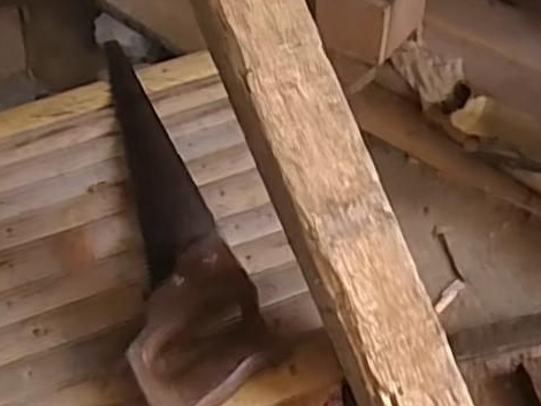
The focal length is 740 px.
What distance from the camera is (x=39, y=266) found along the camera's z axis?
546mm

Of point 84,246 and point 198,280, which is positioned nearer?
point 198,280

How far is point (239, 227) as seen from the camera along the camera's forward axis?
556mm

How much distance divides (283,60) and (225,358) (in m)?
0.185

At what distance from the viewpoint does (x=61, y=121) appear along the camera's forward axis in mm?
659

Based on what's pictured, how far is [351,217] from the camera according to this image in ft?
1.426

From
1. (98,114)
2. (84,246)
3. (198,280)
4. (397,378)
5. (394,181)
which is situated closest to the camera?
(397,378)

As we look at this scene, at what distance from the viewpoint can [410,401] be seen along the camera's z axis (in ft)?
1.412

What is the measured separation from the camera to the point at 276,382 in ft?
1.502

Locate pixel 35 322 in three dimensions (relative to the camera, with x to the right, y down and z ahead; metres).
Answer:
(-0.164, 0.083, 0.509)

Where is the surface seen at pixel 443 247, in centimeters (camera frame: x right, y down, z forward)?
(24.0, 6.2, 102.0)

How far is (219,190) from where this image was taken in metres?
0.580

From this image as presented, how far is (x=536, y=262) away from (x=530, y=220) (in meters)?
0.072

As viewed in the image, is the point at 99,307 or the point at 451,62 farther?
the point at 451,62

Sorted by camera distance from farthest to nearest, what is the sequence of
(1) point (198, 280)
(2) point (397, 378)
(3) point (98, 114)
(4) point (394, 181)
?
(4) point (394, 181) → (3) point (98, 114) → (1) point (198, 280) → (2) point (397, 378)

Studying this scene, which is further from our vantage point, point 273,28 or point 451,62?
point 451,62

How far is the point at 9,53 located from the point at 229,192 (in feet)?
3.246

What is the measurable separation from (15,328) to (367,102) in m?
0.824

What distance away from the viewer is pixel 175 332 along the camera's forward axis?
47.0 centimetres

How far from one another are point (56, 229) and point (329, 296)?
0.247 meters

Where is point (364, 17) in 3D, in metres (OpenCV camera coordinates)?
(0.147, -0.291, 1.168)

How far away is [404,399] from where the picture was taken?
43.0 centimetres

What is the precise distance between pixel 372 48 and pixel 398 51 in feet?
0.213
